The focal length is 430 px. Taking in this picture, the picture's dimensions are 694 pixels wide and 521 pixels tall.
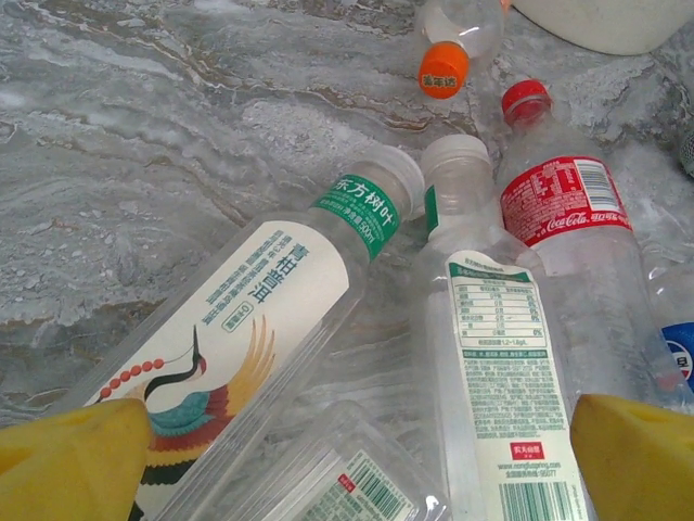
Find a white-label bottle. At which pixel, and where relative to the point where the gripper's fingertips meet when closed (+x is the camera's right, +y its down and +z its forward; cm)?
(498,369), offset (5.8, 0.9, 8.0)

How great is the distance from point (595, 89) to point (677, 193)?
0.364 feet

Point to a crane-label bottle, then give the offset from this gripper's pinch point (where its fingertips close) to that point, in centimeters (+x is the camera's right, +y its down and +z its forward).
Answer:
(249, 314), offset (-3.8, -1.6, 5.9)

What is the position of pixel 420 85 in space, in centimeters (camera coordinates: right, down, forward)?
(4.6, -11.8, 28.6)

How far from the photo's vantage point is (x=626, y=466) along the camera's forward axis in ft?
0.246

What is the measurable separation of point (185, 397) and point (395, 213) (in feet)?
0.407

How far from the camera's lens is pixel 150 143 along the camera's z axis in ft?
0.802

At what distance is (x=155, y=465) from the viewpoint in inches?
4.98

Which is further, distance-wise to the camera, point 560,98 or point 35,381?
point 560,98

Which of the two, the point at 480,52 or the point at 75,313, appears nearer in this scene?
the point at 75,313

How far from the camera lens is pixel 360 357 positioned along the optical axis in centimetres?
22.0

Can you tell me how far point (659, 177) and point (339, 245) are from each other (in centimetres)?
30.1

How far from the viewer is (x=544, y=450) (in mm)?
157

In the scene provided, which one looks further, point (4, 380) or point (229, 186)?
point (229, 186)

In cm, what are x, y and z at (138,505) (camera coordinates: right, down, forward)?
(-6.2, 7.1, 12.2)

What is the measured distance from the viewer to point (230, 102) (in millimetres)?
270

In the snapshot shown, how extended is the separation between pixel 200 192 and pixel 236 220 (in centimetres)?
2.7

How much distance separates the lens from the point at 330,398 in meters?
0.207

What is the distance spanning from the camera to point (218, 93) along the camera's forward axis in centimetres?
27.1
